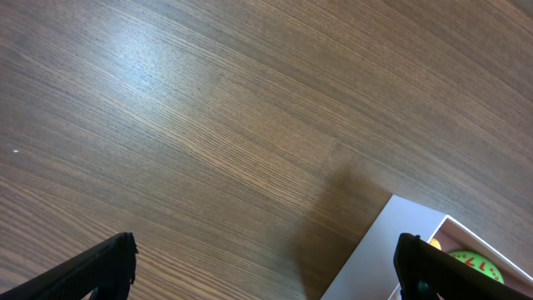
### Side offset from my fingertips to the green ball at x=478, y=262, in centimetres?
26 to the right

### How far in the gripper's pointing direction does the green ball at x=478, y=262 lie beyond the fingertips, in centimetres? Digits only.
16

